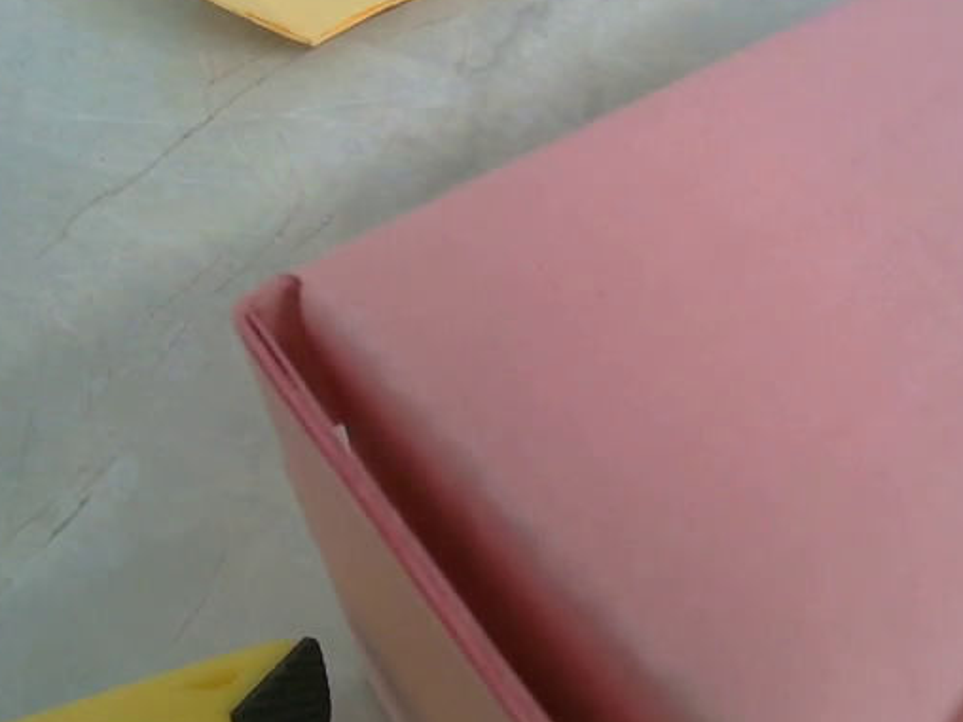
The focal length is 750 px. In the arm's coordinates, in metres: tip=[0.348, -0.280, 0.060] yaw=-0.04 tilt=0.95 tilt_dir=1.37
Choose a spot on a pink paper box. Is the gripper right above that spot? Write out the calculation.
Pink paper box: at (594, 571)
Where the gripper would land: (558, 680)
Offset right in the image ≈ -0.005 m (as if seen from straight overhead; perspective puts the point's pixel right of the landing spot)
Offset up in the image ≈ 0.005 m
Image right, in the arm's axes = (cos(yaw), sin(yaw)) = (cos(-0.04), sin(-0.04)) = (0.999, -0.040)
Image up, in the arm's axes = (-sin(yaw), cos(yaw)) = (0.040, 0.999)
Move = offset right × image right + offset up × image up = -0.005 × (0.999, -0.040) + 0.005 × (0.040, 0.999) = (-0.005, 0.005) m
New position = tip + move = (0.348, -0.280) + (-0.005, 0.005) = (0.343, -0.275) m
Length of the move = √((-0.005)² + 0.005²) = 0.007 m
Lined up (within 0.02 m)? 0.007 < 0.02, so yes
